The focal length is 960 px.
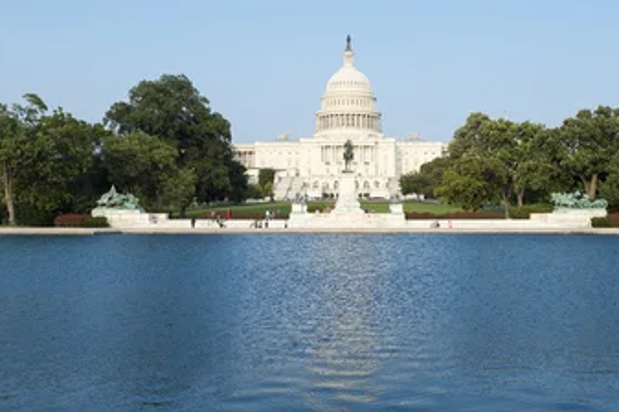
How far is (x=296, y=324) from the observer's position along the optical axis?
25836 mm

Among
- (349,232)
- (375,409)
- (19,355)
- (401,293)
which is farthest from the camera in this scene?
(349,232)

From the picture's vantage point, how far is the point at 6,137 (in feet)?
237

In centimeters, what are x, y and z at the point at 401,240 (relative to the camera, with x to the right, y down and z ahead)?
(597, 220, 6225)

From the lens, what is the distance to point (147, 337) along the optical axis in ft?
78.7

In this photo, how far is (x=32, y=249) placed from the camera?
2104 inches

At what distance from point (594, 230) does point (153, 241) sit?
3107cm

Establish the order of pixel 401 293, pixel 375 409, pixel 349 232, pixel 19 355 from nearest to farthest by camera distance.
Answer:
1. pixel 375 409
2. pixel 19 355
3. pixel 401 293
4. pixel 349 232

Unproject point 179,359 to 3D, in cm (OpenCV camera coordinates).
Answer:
(-284, 335, 2131)

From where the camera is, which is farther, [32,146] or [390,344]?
[32,146]

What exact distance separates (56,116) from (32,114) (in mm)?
1801

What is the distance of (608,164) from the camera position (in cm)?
7798

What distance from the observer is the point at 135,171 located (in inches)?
3109

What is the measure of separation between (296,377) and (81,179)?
207 feet

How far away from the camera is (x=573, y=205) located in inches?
2836

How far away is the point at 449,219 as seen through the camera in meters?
74.3

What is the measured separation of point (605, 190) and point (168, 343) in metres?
59.7

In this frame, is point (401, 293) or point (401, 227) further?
point (401, 227)

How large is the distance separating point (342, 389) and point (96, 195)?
2541 inches

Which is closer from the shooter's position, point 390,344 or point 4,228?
point 390,344

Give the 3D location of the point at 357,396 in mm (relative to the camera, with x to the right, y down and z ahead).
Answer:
(878, 3467, 17675)

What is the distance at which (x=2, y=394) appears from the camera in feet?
59.8

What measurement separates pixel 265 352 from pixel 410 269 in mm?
19838
